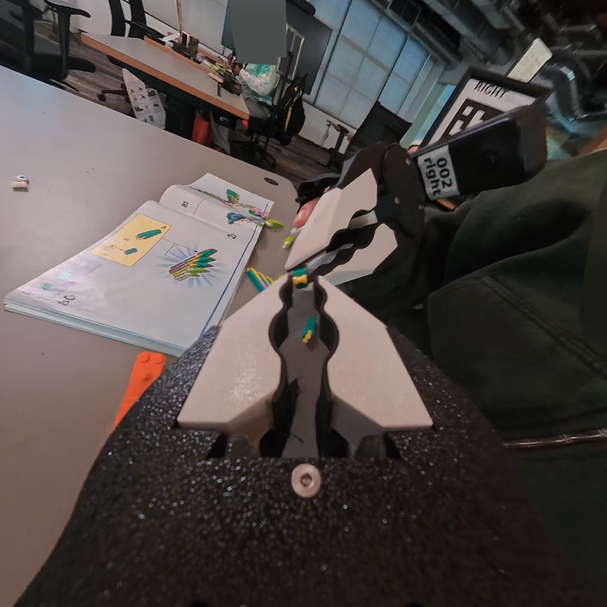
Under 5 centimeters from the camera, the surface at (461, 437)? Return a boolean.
false
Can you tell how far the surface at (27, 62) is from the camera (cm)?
127.7 centimeters
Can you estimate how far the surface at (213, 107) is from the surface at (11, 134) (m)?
1.428 meters
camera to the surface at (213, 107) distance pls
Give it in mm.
1410 millimeters
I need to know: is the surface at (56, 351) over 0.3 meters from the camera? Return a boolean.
false
